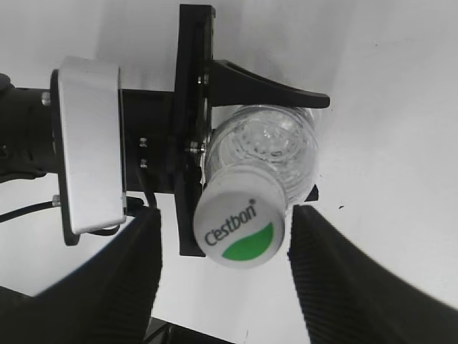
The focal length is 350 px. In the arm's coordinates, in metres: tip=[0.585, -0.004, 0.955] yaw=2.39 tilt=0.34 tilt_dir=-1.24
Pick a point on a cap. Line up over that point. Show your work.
Cap: pixel (240, 224)
Spot straight below the gripper: (227, 232)
Offset right in the image ~ 0.004 m
Offset up in the image ~ 0.004 m
Image right, in the arm's axes = (cos(yaw), sin(yaw)) = (cos(2.39), sin(2.39)) = (-0.731, 0.683)
Image up, in the arm's axes = (-sin(yaw), cos(yaw)) = (-0.683, -0.731)
Move = offset right * image right + offset up * image up = 0.004 * (-0.731, 0.683) + 0.004 * (-0.683, -0.731) = (-0.006, 0.000) m
Target = tip + move = (0.585, -0.004) + (-0.006, 0.000) = (0.579, -0.004) m
Distance to move = sqrt((-0.006)**2 + 0.000**2) = 0.006 m
Lined up before moving (within 0.02 m)? 0.006 < 0.02, so yes
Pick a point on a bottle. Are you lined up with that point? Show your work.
Bottle: pixel (268, 147)
Spot straight below the gripper: (227, 232)
Offset right in the image ~ 0.003 m
Offset up in the image ~ 0.015 m
Image right, in the arm's axes = (cos(yaw), sin(yaw)) = (cos(2.39), sin(2.39)) = (-0.731, 0.683)
Image up, in the arm's axes = (-sin(yaw), cos(yaw)) = (-0.683, -0.731)
Move = offset right * image right + offset up * image up = 0.003 * (-0.731, 0.683) + 0.015 * (-0.683, -0.731) = (-0.012, -0.009) m
Target = tip + move = (0.585, -0.004) + (-0.012, -0.009) = (0.573, -0.013) m
Distance to move = sqrt((-0.012)**2 + (-0.009)**2) = 0.015 m
Lined up (within 0.02 m)? 0.015 < 0.02, so yes
